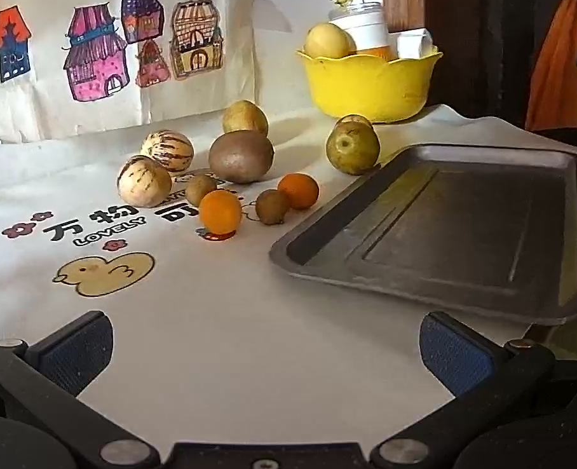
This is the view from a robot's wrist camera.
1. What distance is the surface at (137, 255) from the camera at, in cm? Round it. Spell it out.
thirty-three centimetres
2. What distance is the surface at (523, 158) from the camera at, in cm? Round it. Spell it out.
forty-four centimetres
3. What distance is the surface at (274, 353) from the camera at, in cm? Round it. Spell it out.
twenty-four centimetres
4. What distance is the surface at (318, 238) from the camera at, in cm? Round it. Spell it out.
thirty-four centimetres
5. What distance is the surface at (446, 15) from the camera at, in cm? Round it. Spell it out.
seventy centimetres
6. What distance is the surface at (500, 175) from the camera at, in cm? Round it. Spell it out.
forty-two centimetres
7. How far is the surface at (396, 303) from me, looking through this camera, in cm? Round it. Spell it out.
twenty-seven centimetres
